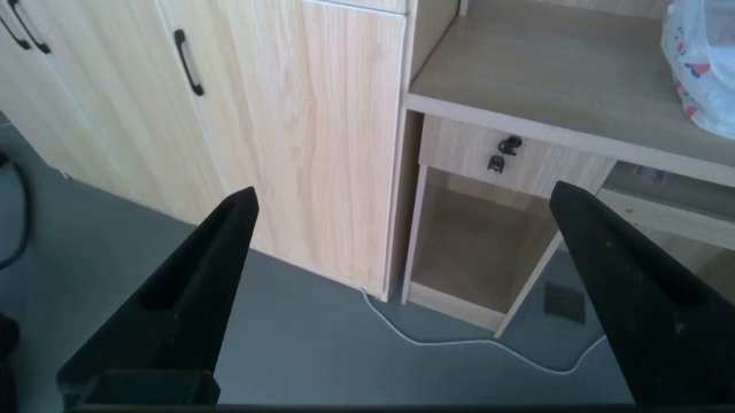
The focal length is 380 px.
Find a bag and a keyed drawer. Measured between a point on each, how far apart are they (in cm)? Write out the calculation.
Bag: pixel (697, 39), depth ≈ 48.0 cm
Keyed drawer: pixel (461, 143), depth ≈ 59.8 cm
Offset in the image plane ≈ 28.9 cm
Depth offset = 59.8 − 48.0 = 11.8 cm
Total distance = √(offset in the image plane² + depth offset²) = √(28.9² + 11.8²) = 31.2 cm
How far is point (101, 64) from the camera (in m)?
0.766
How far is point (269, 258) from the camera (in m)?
1.117
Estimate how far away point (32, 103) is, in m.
0.982
